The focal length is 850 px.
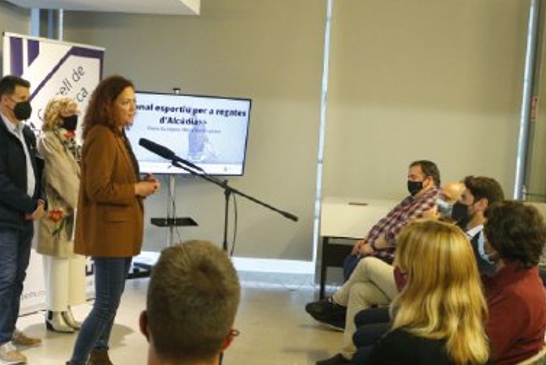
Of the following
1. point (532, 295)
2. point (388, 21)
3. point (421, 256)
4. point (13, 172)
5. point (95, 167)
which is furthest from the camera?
point (388, 21)

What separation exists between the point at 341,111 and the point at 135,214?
4.27m

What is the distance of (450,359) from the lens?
2228 millimetres

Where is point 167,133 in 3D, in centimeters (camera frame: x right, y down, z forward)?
(-91, -42, 750)

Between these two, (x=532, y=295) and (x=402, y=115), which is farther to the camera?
(x=402, y=115)

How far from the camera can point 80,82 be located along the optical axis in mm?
6323

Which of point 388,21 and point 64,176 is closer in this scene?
point 64,176

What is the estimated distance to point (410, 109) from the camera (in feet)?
26.8

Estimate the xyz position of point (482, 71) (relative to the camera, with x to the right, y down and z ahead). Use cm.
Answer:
(200, -105, 807)

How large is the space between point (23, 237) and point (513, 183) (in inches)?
194

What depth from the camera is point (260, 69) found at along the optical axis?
817 centimetres

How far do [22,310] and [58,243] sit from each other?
0.70 meters

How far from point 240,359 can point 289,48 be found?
385 cm

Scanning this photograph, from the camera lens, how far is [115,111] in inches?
164

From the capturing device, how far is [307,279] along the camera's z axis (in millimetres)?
8039

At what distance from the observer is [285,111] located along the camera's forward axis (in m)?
8.20

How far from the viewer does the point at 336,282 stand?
26.1ft

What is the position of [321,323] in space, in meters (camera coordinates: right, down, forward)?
(0.36, 1.04, 6.22)

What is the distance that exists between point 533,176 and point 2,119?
5.01 m

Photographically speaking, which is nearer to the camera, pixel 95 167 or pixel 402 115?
pixel 95 167

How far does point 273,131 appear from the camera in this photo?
26.9 ft

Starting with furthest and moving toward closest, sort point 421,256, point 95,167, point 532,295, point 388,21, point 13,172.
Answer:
point 388,21 → point 13,172 → point 95,167 → point 532,295 → point 421,256

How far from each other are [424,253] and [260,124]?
5.90 meters
